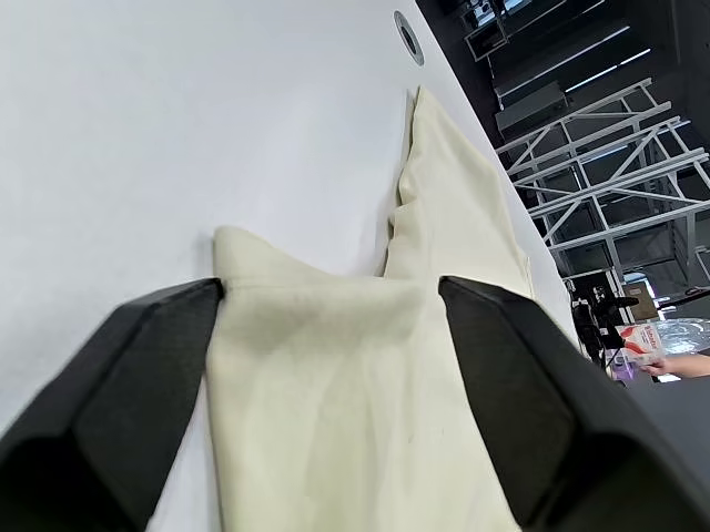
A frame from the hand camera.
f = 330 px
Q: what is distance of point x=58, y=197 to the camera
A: approx. 8.3 cm
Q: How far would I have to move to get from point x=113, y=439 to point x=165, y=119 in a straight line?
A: approx. 9.8 cm
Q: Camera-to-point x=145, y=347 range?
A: approx. 6.4 cm
